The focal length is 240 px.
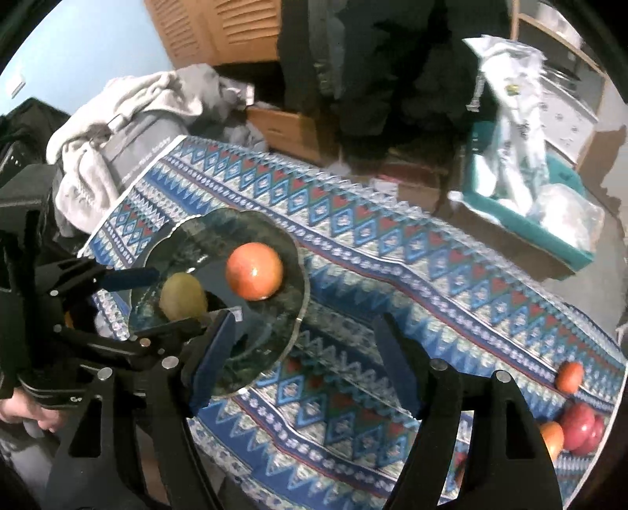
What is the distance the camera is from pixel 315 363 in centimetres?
23.3

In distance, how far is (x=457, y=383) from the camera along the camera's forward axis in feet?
0.197

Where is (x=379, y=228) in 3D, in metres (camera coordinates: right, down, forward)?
(0.097, -0.032, 0.300)

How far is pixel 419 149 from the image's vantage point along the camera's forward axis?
2.182ft

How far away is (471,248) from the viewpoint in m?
0.248

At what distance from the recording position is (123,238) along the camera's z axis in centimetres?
38.6

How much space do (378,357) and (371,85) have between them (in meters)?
0.448

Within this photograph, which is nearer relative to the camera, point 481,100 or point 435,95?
point 481,100

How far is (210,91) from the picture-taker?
23.78 inches

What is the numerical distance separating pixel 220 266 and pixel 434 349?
0.951 ft

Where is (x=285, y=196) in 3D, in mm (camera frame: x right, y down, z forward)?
(-26, -84, 352)

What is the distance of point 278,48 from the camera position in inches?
16.87

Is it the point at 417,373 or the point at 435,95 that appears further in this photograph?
the point at 435,95

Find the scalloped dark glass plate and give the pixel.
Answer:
(296, 309)

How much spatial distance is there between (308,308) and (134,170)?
52.2 cm

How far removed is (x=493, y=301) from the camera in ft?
0.737

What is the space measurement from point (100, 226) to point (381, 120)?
2.160 ft

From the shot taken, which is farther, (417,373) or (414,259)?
(414,259)
